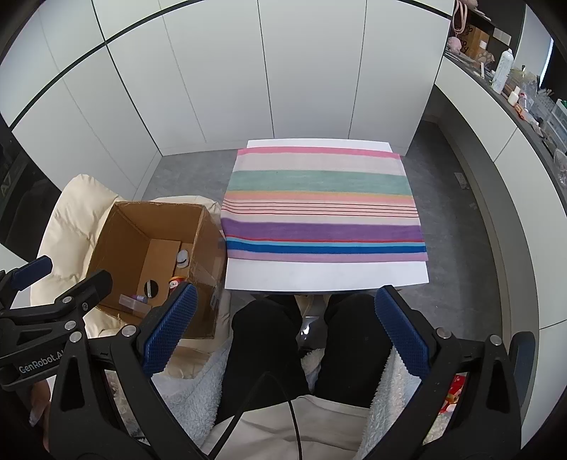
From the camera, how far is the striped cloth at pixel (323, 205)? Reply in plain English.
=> Relative to the camera, the striped cloth at pixel (323, 205) sits at a depth of 621 mm.
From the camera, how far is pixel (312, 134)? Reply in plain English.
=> Relative to the camera, pixel (312, 134) sits at a depth of 1269 mm.
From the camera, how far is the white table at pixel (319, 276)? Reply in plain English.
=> Relative to the camera, the white table at pixel (319, 276) sits at a depth of 524 mm.
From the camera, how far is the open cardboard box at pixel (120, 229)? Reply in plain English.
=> Relative to the camera, the open cardboard box at pixel (120, 229) sits at a depth of 487 mm.
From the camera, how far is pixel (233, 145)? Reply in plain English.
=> Relative to the camera, pixel (233, 145) sits at a depth of 1391 mm.
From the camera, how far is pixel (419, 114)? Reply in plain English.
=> Relative to the camera, pixel (419, 114) sits at a depth of 998 mm.
